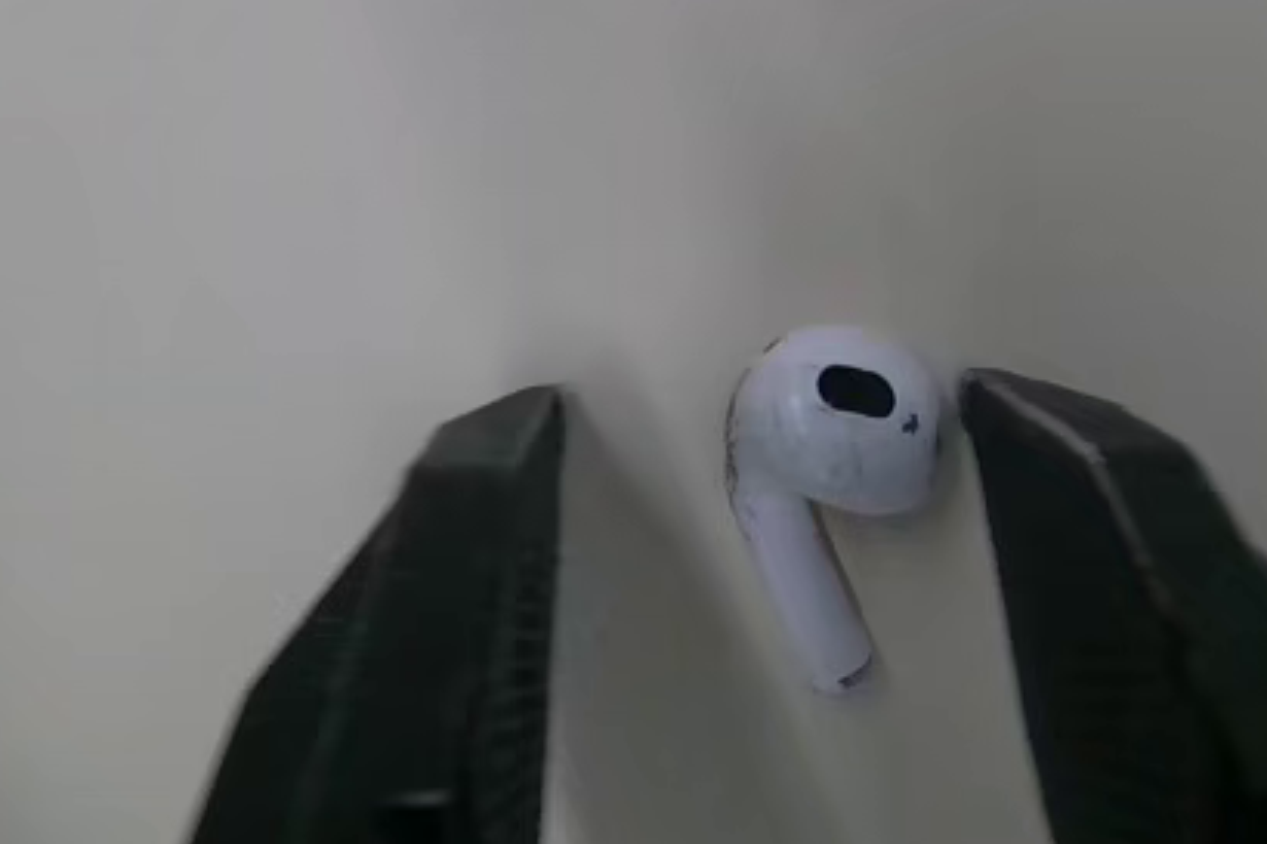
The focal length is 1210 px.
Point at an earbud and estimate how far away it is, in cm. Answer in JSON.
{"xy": [832, 418], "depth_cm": 9.7}
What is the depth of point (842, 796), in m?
0.102
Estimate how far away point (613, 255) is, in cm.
10.2
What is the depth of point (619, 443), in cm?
10.2
